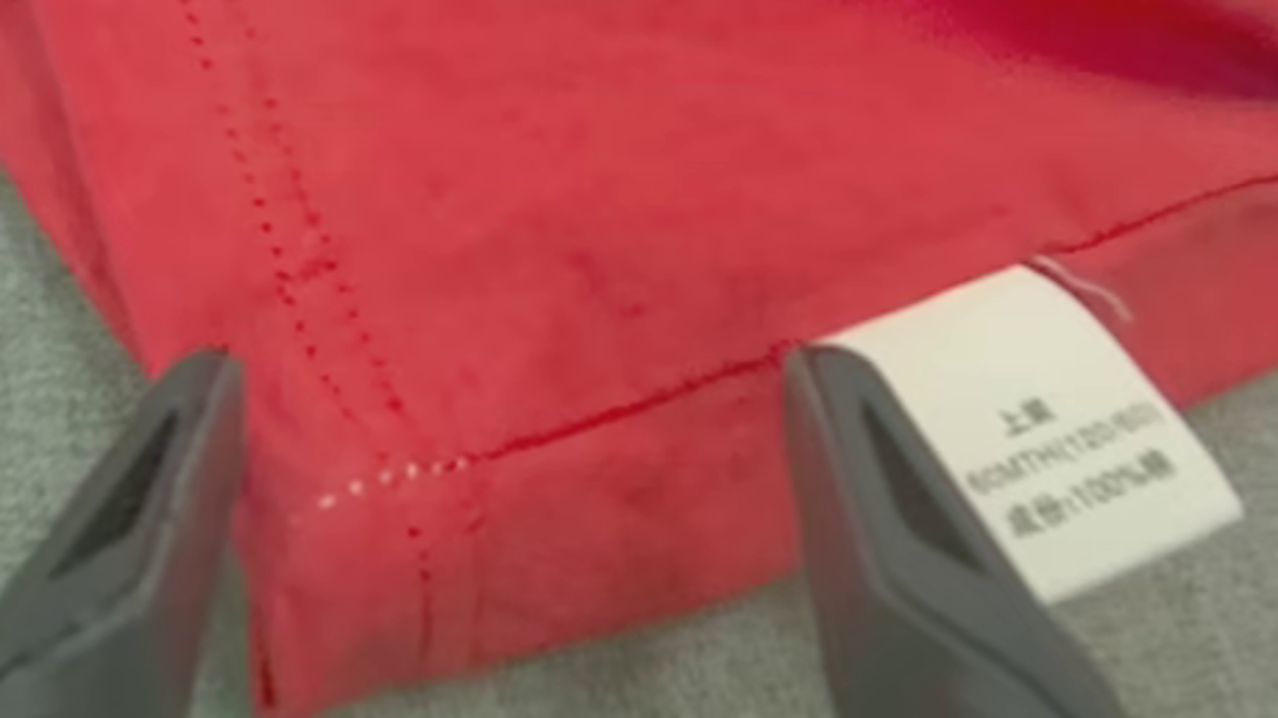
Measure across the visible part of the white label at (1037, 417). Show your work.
Actual span ≈ 2.8 cm
Edges: (938, 295), (1152, 560)
Apparent span = √((1152 − 938)² + (560 − 295)²) = 341 px
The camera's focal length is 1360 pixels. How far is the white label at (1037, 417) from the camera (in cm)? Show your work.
Depth = focal length × actual span / apparent span = 1360 × 2.8 / 341 = 11.2 cm
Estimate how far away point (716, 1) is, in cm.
14.3
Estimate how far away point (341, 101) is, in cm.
11.9
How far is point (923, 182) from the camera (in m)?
0.137
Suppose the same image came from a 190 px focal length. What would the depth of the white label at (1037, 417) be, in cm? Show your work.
Depth = focal length × actual span / apparent span = 190 × 2.8 / 341 = 1.6 cm
